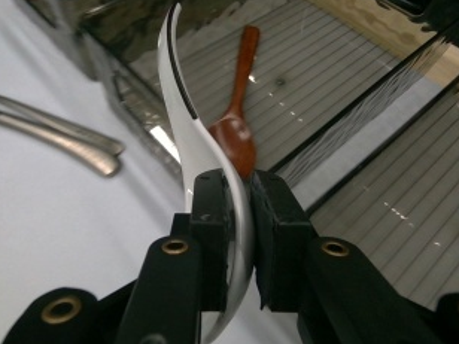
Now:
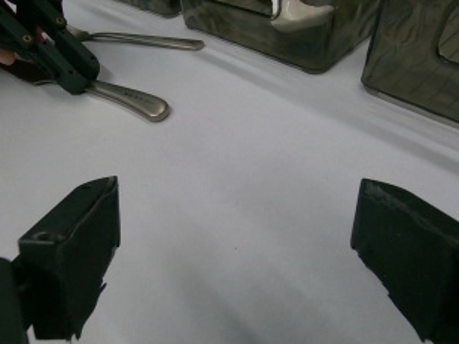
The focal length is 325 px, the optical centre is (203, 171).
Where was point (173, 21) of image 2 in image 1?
[95, 89]
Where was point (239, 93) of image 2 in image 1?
[145, 243]
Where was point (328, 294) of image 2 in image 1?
out of view
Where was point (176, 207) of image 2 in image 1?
out of view
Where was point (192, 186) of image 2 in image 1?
out of view
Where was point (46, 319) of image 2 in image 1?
on the gripper
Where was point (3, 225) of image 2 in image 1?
out of view
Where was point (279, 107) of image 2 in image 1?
hidden
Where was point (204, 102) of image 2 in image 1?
[107, 248]
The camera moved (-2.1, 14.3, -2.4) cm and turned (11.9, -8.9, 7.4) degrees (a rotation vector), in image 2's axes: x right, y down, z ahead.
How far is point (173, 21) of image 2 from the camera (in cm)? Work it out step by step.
Match in image 1: (95, 89)
Lens distortion: small
Without the rotation = (95, 89) rotated by (-11.9, 8.9, -7.4) degrees = (146, 170)
Disparity in y = 170 - 21 = 149 px
Pixels from centre = 170 - 171 = -1 px
Depth = (focal length * move down - pixels from centre * move ahead) / disparity = (325 * 14.3 - (-1) * (-2.4)) / 149 = (4647.5 - 2.4) / 149 = 4645.1 / 149 = 31.2 cm
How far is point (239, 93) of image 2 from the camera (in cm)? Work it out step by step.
Match in image 1: (145, 243)
Lens distortion: small
Without the rotation = (145, 243) rotated by (-11.9, 8.9, -7.4) degrees = (209, 321)
Disparity in y = 321 - 93 = 228 px
Pixels from centre = 321 - 171 = 150 px
Depth = (focal length * move down - pixels from centre * move ahead) / disparity = (325 * 14.3 - 150 * (-2.4)) / 228 = (4647.5 - (-360)) / 228 = 5007.5 / 228 = 22.0 cm
